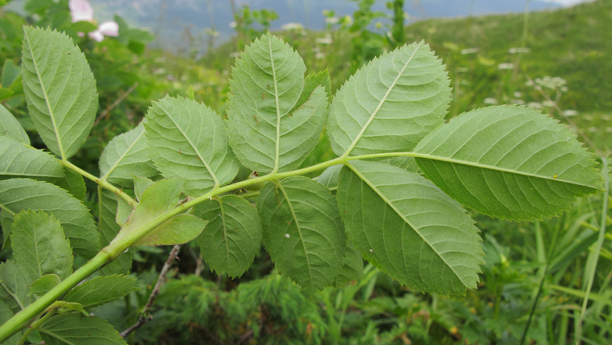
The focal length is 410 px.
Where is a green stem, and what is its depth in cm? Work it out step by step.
Pixel: (100, 182)
Opposite edges: (60, 160), (137, 203)
Size in the image = √((137 − 60)² + (203 − 160)²) = 88 px
Physical size ≈ 1.9 cm
Depth = focal length × physical size / size in the image = 410 × 1.9 / 88 = 8.9 cm
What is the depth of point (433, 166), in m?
0.085
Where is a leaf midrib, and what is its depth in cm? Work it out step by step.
Pixel: (497, 169)
Opposite edges: (412, 153), (596, 187)
Size in the image = √((596 − 412)² + (187 − 153)²) = 187 px
Physical size ≈ 3.8 cm
Depth = focal length × physical size / size in the image = 410 × 3.8 / 187 = 8.3 cm
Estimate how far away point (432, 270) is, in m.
0.084
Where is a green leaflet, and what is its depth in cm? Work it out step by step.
Pixel: (508, 162)
Opposite edges: (416, 148), (599, 177)
Size in the image = √((599 − 416)² + (177 − 148)²) = 185 px
Physical size ≈ 3.7 cm
Depth = focal length × physical size / size in the image = 410 × 3.7 / 185 = 8.2 cm
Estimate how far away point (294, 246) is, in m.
0.090
